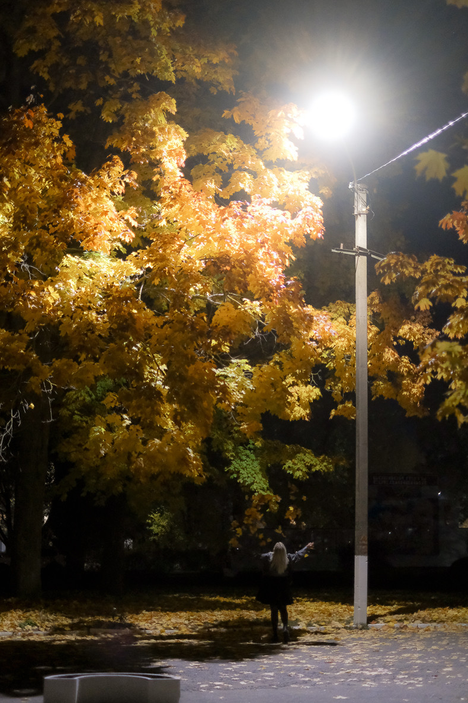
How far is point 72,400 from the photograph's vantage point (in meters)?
19.1

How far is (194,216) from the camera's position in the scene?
44.4 ft

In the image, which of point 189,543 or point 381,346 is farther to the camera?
point 189,543

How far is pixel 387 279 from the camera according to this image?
50.7ft

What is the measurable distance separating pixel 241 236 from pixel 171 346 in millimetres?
2376

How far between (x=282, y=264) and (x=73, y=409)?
7.40m

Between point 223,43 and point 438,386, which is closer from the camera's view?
point 223,43

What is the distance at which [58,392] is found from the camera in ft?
61.0

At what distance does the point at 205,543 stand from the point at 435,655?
1934 centimetres

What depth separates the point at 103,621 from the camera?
15.0 metres

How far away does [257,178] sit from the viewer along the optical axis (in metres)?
14.8

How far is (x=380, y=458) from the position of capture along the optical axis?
31319 mm

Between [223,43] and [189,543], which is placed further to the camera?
[189,543]

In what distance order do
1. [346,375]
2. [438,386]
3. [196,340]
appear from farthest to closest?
[438,386], [346,375], [196,340]

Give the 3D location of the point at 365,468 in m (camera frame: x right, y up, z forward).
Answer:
(2.40, -2.13, 15.06)

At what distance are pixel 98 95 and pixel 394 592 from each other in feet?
54.6

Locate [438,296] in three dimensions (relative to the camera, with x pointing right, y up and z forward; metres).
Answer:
(2.34, 0.63, 9.44)

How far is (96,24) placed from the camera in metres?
14.1

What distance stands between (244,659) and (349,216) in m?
12.1

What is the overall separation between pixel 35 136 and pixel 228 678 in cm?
868

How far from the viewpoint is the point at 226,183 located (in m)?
17.7

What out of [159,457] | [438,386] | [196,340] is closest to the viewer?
[196,340]

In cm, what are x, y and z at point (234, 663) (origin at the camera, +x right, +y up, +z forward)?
(1, -400, 1056)
